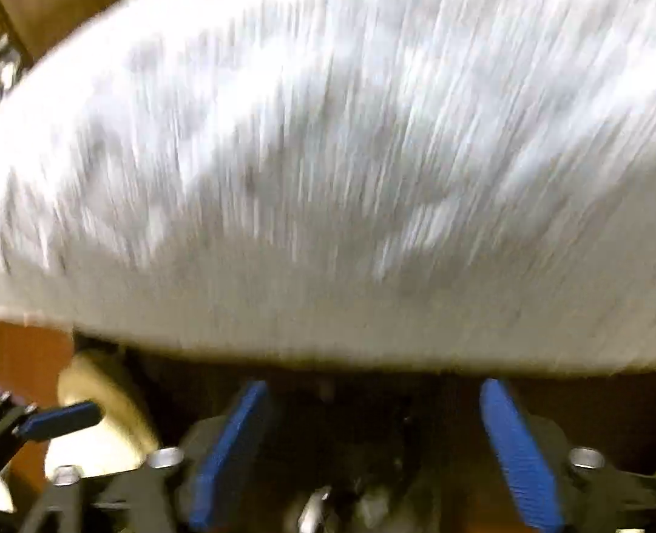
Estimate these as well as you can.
Comparing point (76,134) and point (178,298), the smaller distance from the camera belongs to point (76,134).
Comparing point (331,308) and point (133,408), the smaller distance from the camera belongs to point (331,308).
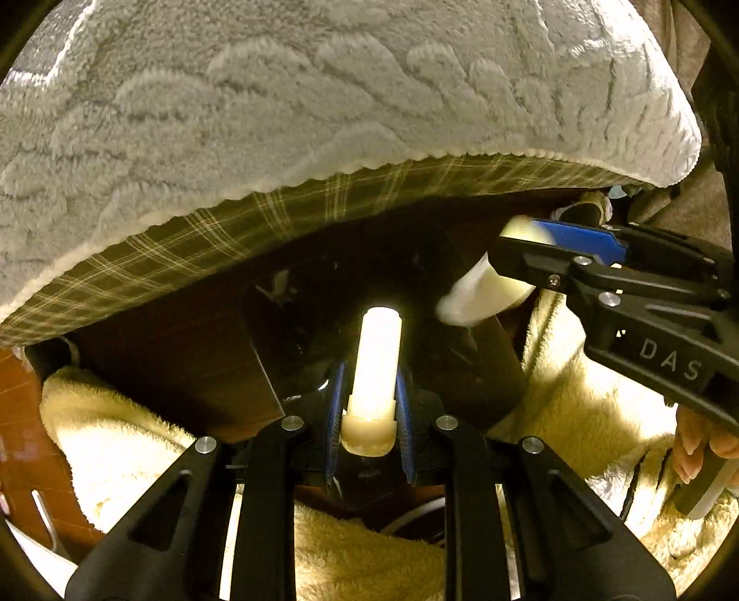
Comparing point (428,422) and point (333,219), the smaller distance from the camera belongs to point (428,422).
Comparing point (402,77) and point (329,168), the smaller distance from the camera belongs to point (402,77).
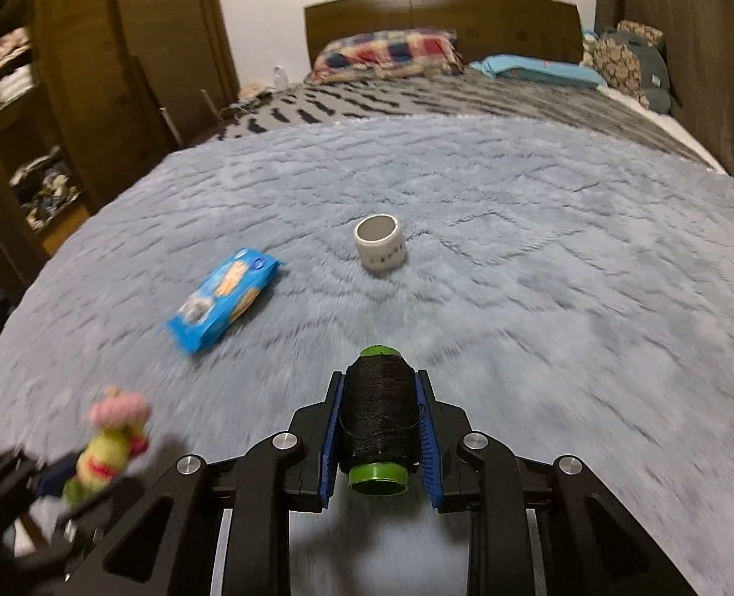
Comparing point (448,377) and point (314,121), the smaller distance from the camera belongs to point (448,377).
Comparing point (587,298) and point (574,219), the smaller distance from the camera belongs to point (587,298).
